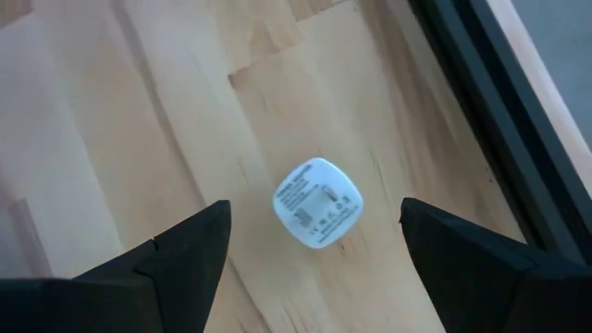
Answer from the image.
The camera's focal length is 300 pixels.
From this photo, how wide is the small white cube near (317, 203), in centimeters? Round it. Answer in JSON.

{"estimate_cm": 3}

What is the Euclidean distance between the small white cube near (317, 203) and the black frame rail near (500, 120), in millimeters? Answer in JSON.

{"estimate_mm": 85}

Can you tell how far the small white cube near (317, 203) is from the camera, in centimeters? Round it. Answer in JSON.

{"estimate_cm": 11}

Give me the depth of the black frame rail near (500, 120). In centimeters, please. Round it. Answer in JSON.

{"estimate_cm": 12}

